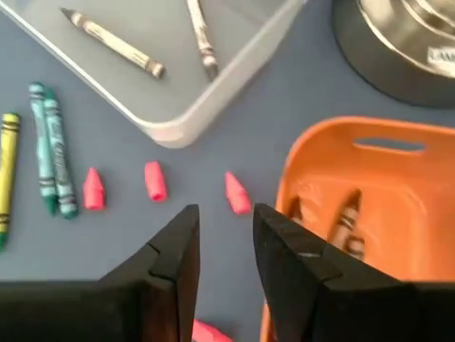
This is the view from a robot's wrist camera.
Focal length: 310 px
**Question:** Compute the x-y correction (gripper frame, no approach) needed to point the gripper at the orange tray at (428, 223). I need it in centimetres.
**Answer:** 11.9 right, 3.3 down

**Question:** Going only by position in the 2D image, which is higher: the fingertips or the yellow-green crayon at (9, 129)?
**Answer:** the yellow-green crayon at (9, 129)

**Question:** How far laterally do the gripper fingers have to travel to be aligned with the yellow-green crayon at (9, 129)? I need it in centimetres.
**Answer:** 13.5 left

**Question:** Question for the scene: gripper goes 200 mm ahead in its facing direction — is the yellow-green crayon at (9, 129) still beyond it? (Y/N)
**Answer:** N

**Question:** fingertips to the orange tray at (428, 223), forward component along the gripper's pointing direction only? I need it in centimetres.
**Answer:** 5.5

